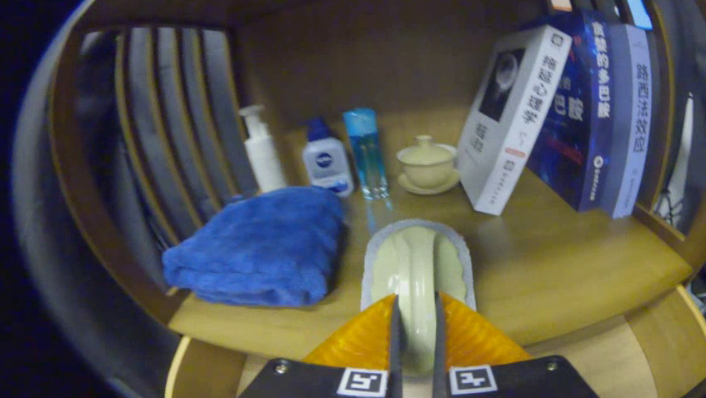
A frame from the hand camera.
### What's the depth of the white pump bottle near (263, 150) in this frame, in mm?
389 mm.

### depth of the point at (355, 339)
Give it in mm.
98 mm.

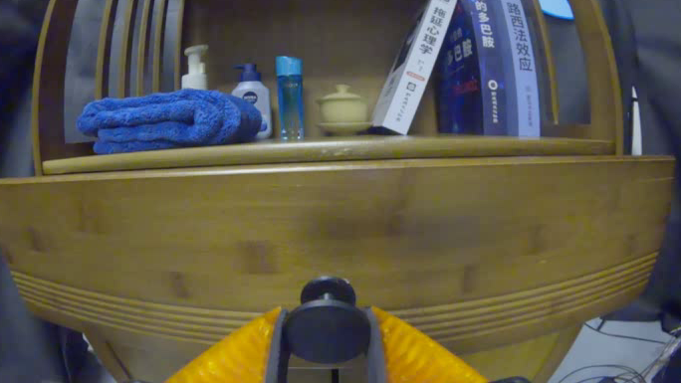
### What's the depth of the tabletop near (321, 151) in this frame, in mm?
209 mm.

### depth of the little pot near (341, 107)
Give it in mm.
450 mm.

